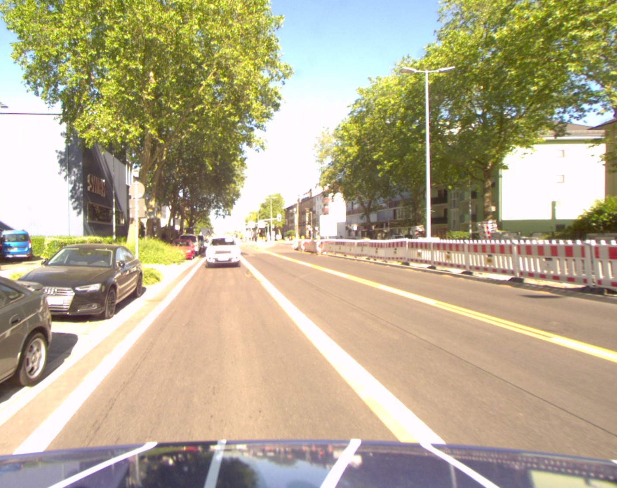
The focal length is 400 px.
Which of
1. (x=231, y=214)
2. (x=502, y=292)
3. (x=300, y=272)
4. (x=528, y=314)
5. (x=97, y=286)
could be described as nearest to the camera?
(x=97, y=286)

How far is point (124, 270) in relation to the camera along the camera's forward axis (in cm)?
848

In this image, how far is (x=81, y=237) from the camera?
88.3 feet

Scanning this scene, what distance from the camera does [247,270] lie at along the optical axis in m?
19.4

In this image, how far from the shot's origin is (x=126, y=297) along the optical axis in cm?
848

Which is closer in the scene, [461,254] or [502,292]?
[502,292]

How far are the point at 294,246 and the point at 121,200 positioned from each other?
2126 cm

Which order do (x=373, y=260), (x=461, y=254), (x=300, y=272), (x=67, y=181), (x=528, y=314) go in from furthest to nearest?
(x=67, y=181) → (x=373, y=260) → (x=300, y=272) → (x=461, y=254) → (x=528, y=314)

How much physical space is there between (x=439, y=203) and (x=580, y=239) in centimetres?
2854

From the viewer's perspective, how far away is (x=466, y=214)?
176 feet

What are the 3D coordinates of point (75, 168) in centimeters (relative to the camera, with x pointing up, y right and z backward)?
(658, -2012, -3075)

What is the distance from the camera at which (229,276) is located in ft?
53.3

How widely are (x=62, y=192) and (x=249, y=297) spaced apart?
28.3 meters

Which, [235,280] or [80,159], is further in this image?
[80,159]

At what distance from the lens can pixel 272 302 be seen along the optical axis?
1000 cm

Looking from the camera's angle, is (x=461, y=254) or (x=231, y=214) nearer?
(x=461, y=254)

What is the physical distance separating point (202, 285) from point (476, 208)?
48.5 metres

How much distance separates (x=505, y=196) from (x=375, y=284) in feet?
133

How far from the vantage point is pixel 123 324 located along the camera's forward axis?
745cm

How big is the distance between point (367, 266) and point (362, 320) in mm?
12734

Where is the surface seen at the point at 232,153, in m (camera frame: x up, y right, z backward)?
(5.10, -4.38, -21.88)

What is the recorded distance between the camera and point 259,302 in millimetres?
10067

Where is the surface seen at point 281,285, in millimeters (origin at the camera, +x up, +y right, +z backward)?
(-1357, -1013, -13229)
